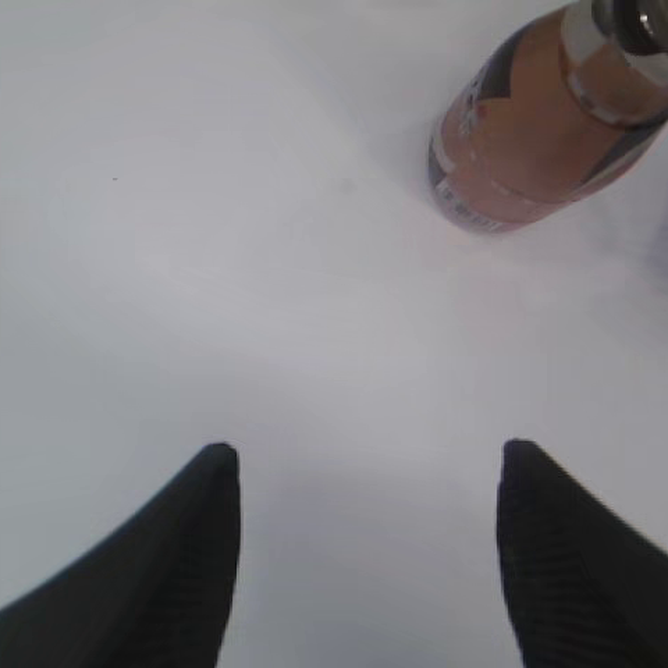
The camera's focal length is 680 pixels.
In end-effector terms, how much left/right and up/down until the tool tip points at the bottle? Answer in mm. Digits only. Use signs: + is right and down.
54, -62
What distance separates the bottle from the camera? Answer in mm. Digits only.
177
